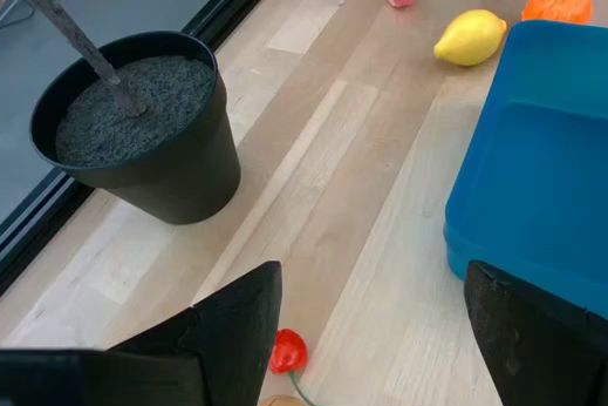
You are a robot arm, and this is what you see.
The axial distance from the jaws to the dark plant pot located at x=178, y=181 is 13.6 centimetres.
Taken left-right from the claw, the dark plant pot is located 10.8 centimetres left.
